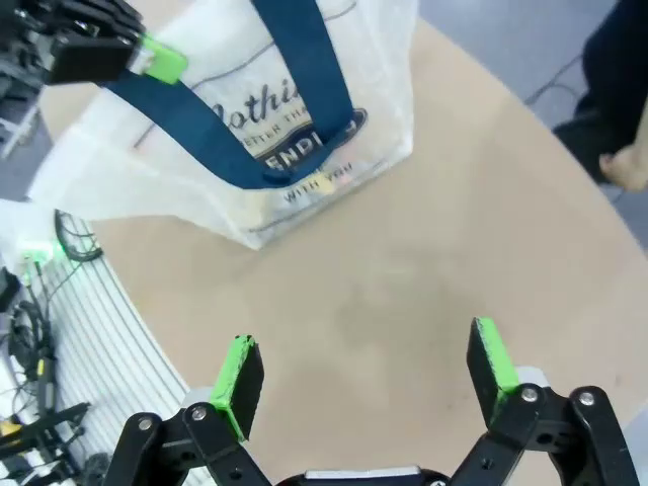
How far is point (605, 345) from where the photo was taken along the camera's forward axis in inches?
13.40

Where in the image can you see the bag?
(254, 133)

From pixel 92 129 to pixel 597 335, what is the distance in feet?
1.764

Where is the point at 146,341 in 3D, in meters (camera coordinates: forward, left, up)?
(0.532, 0.273, -0.138)

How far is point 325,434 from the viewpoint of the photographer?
1.332 feet

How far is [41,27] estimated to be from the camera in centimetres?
12.2

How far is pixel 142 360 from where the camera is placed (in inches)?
20.91

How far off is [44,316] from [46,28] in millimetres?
674

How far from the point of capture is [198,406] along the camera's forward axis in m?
0.094

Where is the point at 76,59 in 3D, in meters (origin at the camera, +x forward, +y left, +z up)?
(0.139, 0.122, 0.099)

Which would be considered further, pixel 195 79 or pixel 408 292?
pixel 408 292

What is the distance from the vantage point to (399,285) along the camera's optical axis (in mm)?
401

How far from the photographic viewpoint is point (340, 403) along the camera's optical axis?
40.4 centimetres

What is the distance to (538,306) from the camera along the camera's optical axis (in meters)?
0.365

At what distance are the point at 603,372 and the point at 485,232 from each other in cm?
23.6

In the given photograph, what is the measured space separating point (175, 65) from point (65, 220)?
0.591 m

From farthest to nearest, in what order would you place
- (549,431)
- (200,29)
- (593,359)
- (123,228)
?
1. (123,228)
2. (593,359)
3. (200,29)
4. (549,431)

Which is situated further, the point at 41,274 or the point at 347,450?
the point at 41,274
